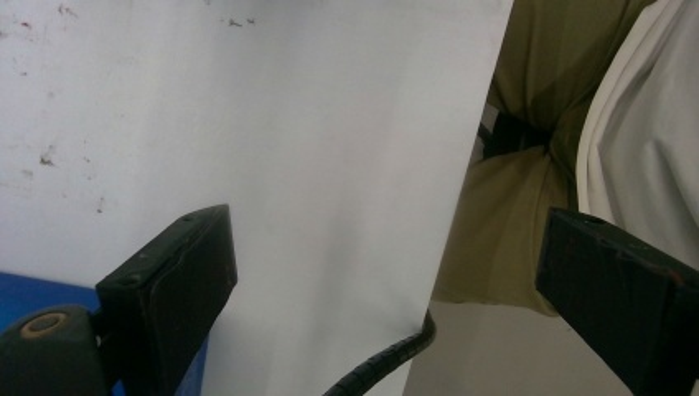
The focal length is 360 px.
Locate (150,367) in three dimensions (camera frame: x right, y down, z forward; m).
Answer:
(-0.035, 0.029, 0.062)

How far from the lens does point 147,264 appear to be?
6.4cm

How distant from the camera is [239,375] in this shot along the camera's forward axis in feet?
0.801

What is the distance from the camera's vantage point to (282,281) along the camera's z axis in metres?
0.237

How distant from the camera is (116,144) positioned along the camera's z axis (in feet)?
0.723

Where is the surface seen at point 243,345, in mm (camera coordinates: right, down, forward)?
(-72, 100, 242)

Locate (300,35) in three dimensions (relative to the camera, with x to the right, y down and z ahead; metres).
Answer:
(-0.030, -0.100, 0.218)

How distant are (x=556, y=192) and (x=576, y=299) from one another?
313 millimetres

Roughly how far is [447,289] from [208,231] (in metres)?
0.343

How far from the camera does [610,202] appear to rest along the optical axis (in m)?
0.329

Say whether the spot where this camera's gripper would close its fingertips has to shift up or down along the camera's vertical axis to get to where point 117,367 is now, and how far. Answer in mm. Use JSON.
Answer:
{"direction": "down", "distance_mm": 21}

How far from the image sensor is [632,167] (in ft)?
0.998

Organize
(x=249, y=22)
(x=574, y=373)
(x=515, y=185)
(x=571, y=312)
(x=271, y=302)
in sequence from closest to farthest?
(x=571, y=312), (x=249, y=22), (x=271, y=302), (x=515, y=185), (x=574, y=373)

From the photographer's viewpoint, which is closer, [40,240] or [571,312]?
[571,312]

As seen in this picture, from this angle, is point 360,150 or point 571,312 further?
point 360,150

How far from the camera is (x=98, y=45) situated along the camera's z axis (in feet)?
0.698

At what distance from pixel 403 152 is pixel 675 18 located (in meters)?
0.262

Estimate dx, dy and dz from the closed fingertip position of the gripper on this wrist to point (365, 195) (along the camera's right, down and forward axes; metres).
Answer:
(0.000, -0.009, 0.119)

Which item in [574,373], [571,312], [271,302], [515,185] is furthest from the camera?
[574,373]

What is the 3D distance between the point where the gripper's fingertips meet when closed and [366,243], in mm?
125

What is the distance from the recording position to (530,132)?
42.4 centimetres

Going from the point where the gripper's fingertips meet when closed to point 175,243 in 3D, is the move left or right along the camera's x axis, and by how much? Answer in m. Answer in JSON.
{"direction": "left", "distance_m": 0.045}

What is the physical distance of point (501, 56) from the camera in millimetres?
354

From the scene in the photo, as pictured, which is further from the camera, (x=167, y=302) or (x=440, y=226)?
(x=440, y=226)

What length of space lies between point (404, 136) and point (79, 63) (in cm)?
20.2

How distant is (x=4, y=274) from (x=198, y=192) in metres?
0.131

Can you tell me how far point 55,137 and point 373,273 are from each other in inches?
8.52
